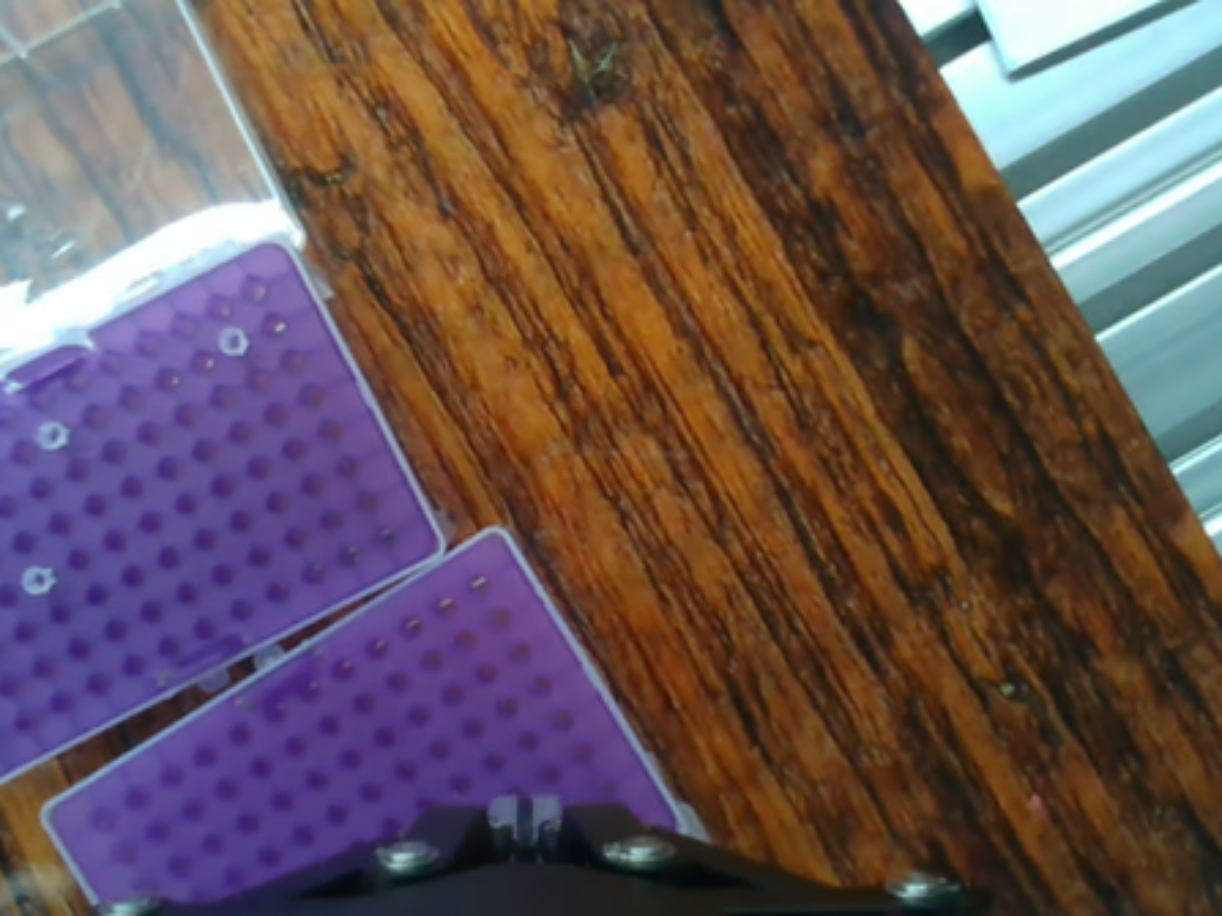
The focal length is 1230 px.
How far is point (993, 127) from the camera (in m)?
0.319
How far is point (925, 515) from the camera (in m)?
0.319
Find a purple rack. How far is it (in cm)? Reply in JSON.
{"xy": [132, 509], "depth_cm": 27.4}
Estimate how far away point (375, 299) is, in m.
0.320
